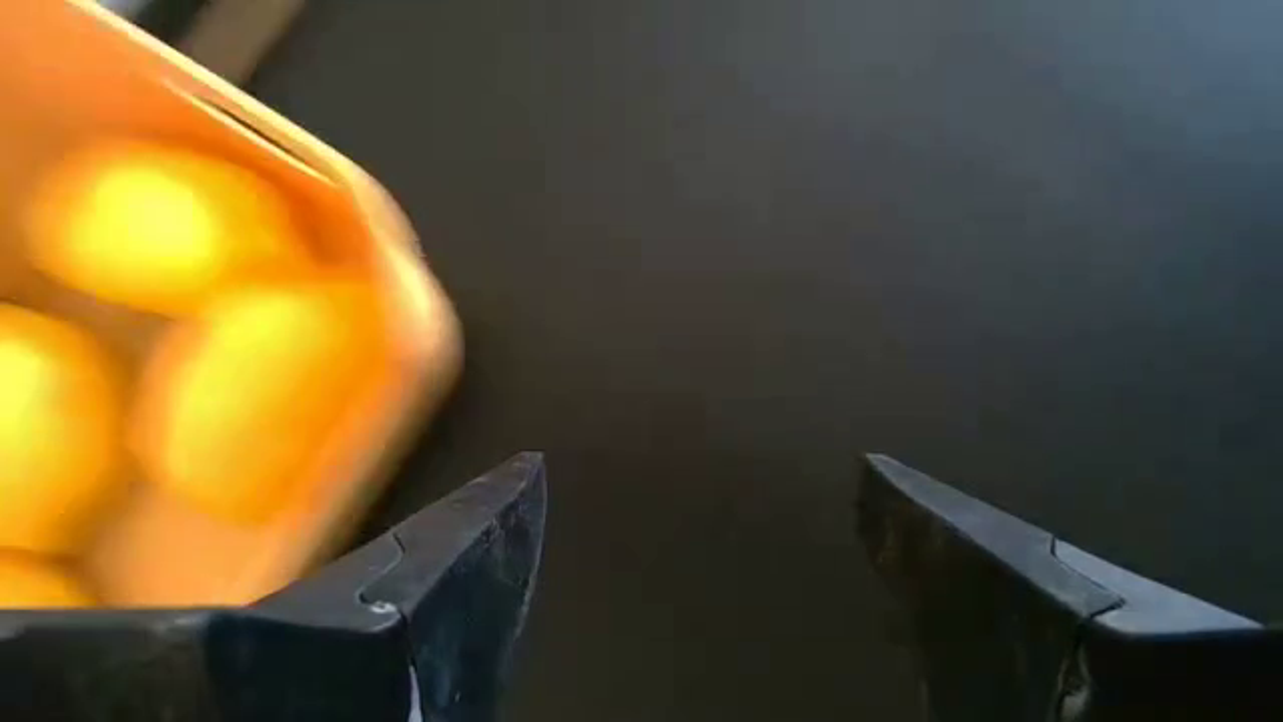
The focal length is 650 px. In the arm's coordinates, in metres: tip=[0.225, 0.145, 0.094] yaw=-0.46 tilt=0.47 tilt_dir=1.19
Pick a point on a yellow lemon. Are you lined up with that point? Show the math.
Yellow lemon: pixel (157, 223)
Going straight down, the gripper lands at: (692, 465)
Gap right in the picture: about -0.149 m
Gap up in the picture: about 0.068 m
Picture right, in the arm's axes = (cos(yaw), sin(yaw)) = (cos(-0.46), sin(-0.46)) = (0.896, -0.444)
Picture up, in the arm's axes = (-sin(yaw), cos(yaw)) = (0.444, 0.896)
Move = gap right * picture right + gap up * picture up = -0.149 * (0.896, -0.444) + 0.068 * (0.444, 0.896) = (-0.103, 0.127) m
Goal = tip + move = (0.225, 0.145) + (-0.103, 0.127) = (0.122, 0.272) m
Length of the move = sqrt((-0.103)^2 + 0.127^2) = 0.164 m
Lined up (within 0.02 m)? 0.164 >= 0.02, so no
